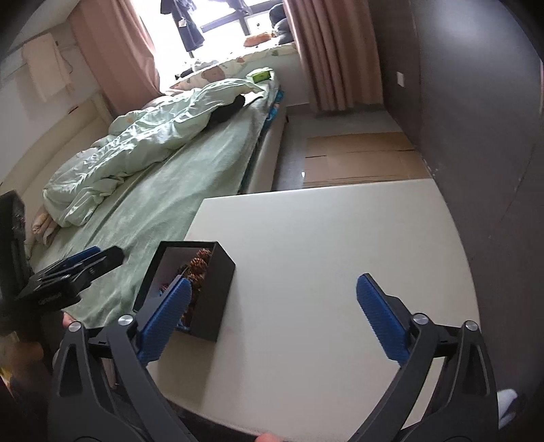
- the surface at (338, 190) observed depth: 329 millimetres
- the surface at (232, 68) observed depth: 1395 millimetres
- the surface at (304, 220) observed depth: 310 millimetres
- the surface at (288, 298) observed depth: 238 millimetres
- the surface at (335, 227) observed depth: 286 millimetres
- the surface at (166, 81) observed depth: 1653 millimetres
